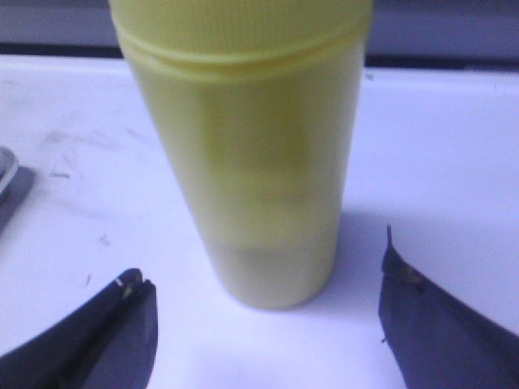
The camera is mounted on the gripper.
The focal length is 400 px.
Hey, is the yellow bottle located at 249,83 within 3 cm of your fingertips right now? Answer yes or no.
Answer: no
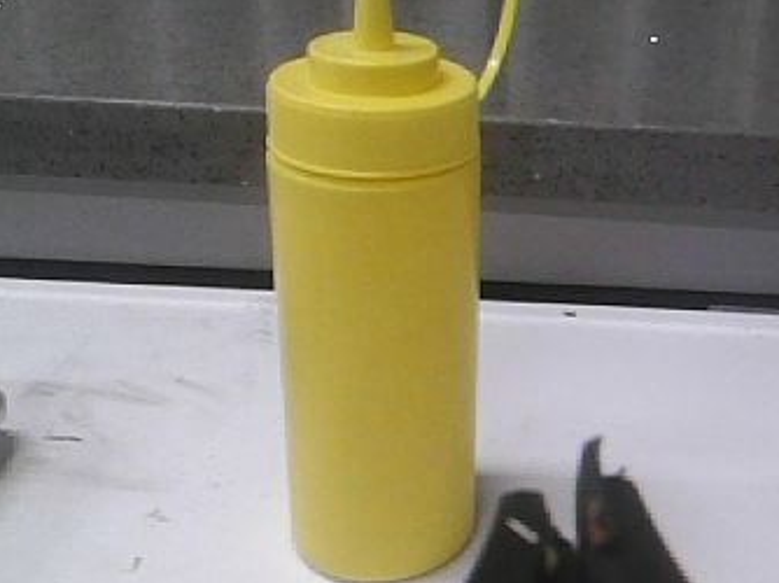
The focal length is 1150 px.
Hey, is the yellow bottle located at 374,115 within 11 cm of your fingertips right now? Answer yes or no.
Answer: no
